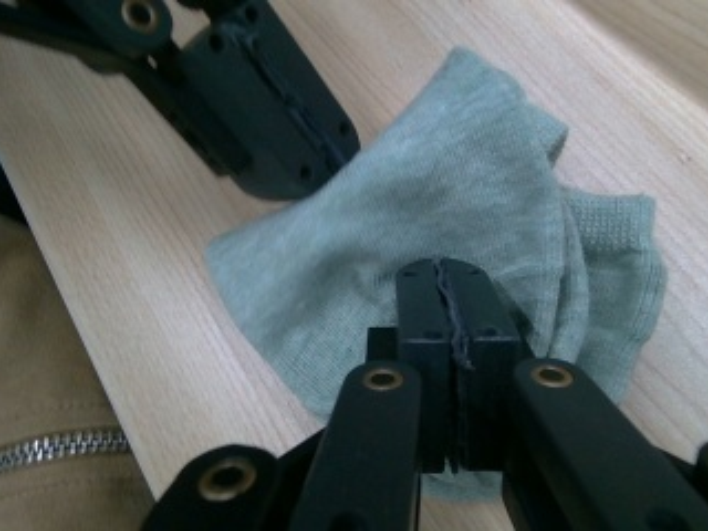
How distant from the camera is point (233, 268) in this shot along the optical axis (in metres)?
0.105

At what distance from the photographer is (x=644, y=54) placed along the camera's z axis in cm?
12.8

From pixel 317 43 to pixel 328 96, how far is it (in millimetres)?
70

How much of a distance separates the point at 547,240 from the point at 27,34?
0.089 meters

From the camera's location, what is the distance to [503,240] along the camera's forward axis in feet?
0.284

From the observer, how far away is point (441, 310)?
0.245ft

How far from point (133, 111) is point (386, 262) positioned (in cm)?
12.2

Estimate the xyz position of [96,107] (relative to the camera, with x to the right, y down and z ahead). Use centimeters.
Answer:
(-8.8, -5.5, 17.3)

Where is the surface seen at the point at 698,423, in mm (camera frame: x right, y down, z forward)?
(76, 35, 99)

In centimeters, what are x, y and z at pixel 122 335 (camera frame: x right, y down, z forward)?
(-6.6, 2.0, 14.3)

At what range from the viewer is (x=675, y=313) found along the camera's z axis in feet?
0.350

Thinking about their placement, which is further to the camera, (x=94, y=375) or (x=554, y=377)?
(x=94, y=375)

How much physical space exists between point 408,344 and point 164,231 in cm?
10.7

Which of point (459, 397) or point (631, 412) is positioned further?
point (631, 412)

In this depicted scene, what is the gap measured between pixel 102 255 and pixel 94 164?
0.110 ft

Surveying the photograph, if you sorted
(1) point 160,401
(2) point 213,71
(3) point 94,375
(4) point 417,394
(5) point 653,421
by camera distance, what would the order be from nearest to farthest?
(4) point 417,394, (2) point 213,71, (5) point 653,421, (1) point 160,401, (3) point 94,375

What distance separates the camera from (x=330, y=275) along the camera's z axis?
93 mm

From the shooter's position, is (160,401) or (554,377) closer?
(554,377)

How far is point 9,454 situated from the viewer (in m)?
0.150

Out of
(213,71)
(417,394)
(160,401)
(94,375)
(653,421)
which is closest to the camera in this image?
(417,394)

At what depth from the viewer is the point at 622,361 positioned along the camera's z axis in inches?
3.78

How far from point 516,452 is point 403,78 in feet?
0.378

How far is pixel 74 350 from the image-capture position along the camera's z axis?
16.2 cm
